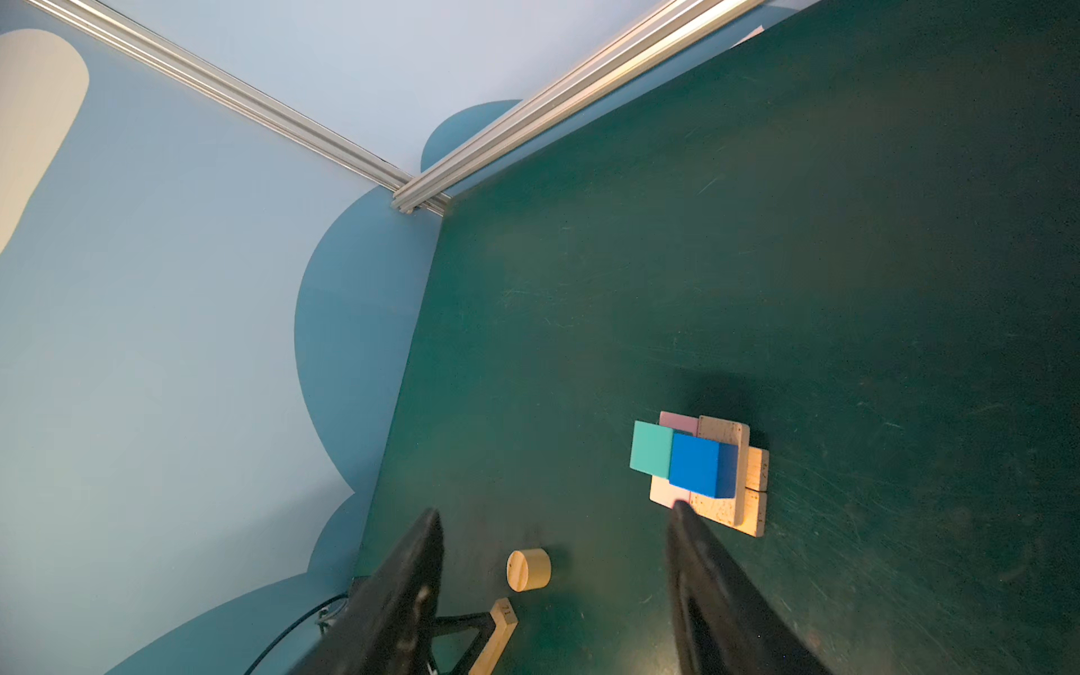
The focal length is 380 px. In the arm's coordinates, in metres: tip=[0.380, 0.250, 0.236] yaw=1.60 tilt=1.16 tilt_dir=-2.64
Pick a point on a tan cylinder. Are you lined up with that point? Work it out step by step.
Tan cylinder: pixel (526, 563)
Going straight down, the gripper lands at: (802, 521)
Error right in the picture ≈ -0.221 m
Error up in the picture ≈ -0.030 m
Picture right, in the arm's axes = (cos(yaw), sin(yaw)) = (cos(1.60), sin(1.60)) = (-0.029, 1.000)
Picture up, in the arm's axes = (-sin(yaw), cos(yaw)) = (-1.000, -0.029)
Move = error right × picture right + error up × picture up = -0.221 × (-0.029, 1.000) + (-0.030) × (-1.000, -0.029) = (0.036, -0.220) m
Target = tip + move = (0.380, 0.250) + (0.036, -0.220) = (0.416, 0.030) m
Length of the move = √(0.036² + (-0.220)²) = 0.223 m
Lined up (within 0.02 m)? 0.223 ≥ 0.02, so no
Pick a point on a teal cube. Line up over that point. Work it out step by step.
Teal cube: pixel (650, 451)
Going straight down, the gripper lands at: (802, 521)
Error right in the picture ≈ -0.063 m
Error up in the picture ≈ 0.040 m
Picture right, in the arm's axes = (cos(yaw), sin(yaw)) = (cos(1.60), sin(1.60)) = (-0.029, 1.000)
Picture up, in the arm's axes = (-sin(yaw), cos(yaw)) = (-1.000, -0.029)
Move = error right × picture right + error up × picture up = -0.063 × (-0.029, 1.000) + 0.040 × (-1.000, -0.029) = (-0.038, -0.064) m
Target = tip + move = (0.380, 0.250) + (-0.038, -0.064) = (0.342, 0.186) m
Length of the move = √((-0.038)² + (-0.064)²) = 0.074 m
Lined up before the move (within 0.02 m)? 0.074 ≥ 0.02, so no
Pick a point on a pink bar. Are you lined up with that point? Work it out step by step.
Pink bar: pixel (684, 420)
Going straight down, the gripper lands at: (802, 521)
Error right in the picture ≈ -0.049 m
Error up in the picture ≈ 0.061 m
Picture right, in the arm's axes = (cos(yaw), sin(yaw)) = (cos(1.60), sin(1.60)) = (-0.029, 1.000)
Picture up, in the arm's axes = (-sin(yaw), cos(yaw)) = (-1.000, -0.029)
Move = error right × picture right + error up × picture up = -0.049 × (-0.029, 1.000) + 0.061 × (-1.000, -0.029) = (-0.060, -0.051) m
Target = tip + move = (0.380, 0.250) + (-0.060, -0.051) = (0.320, 0.199) m
Length of the move = √((-0.060)² + (-0.051)²) = 0.079 m
Lined up (within 0.02 m)? 0.079 ≥ 0.02, so no
